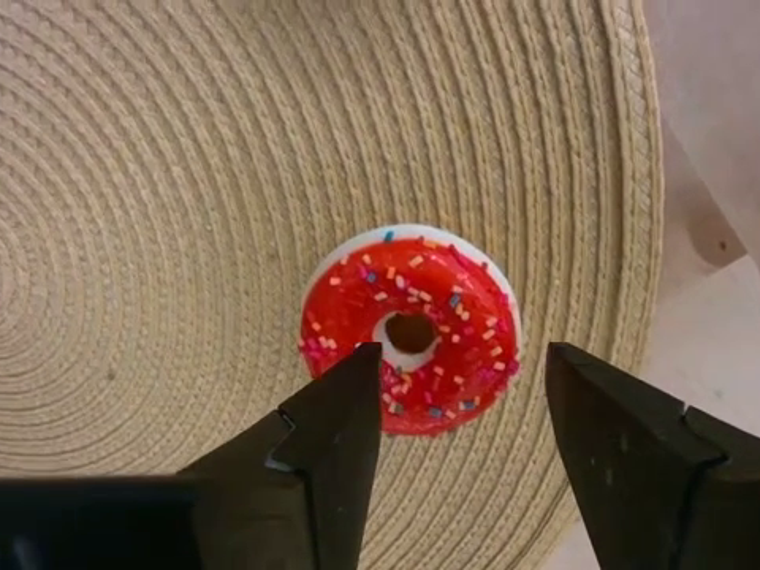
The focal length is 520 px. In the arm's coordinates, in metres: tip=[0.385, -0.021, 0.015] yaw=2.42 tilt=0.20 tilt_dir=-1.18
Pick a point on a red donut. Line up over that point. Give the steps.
Red donut: pixel (409, 328)
Where the gripper would land: (475, 369)
Offset right in the picture: about -0.015 m
Offset up in the picture: about 0.007 m
Picture right, in the arm's axes = (cos(yaw), sin(yaw)) = (cos(2.42), sin(2.42)) = (-0.751, 0.661)
Picture up, in the arm's axes = (-sin(yaw), cos(yaw)) = (-0.661, -0.751)
Move = offset right * picture right + offset up * picture up = -0.015 * (-0.751, 0.661) + 0.007 * (-0.661, -0.751) = (0.007, -0.015) m
Goal = tip + move = (0.385, -0.021) + (0.007, -0.015) = (0.392, -0.036) m
Length of the move = sqrt(0.007^2 + (-0.015)^2) = 0.017 m
Lined up before the move (within 0.02 m)? 0.017 < 0.02, so yes
